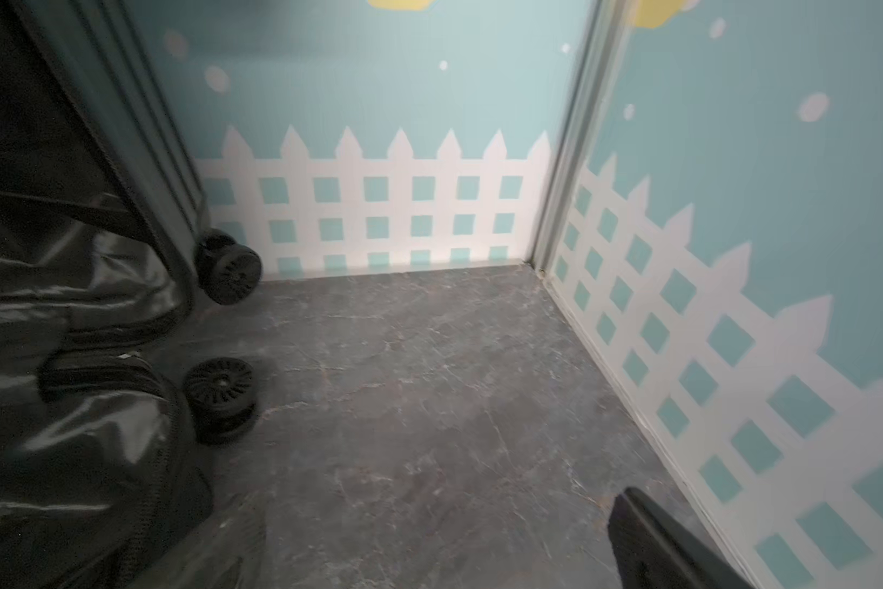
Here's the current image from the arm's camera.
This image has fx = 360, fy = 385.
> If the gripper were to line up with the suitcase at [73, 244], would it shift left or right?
Left.
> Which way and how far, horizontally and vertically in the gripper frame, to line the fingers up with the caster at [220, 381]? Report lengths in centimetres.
Left by 18.4 cm, down by 9.4 cm.
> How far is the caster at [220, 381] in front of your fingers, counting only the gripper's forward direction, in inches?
7.3 in.
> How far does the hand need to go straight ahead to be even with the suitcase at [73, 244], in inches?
7.8 in.
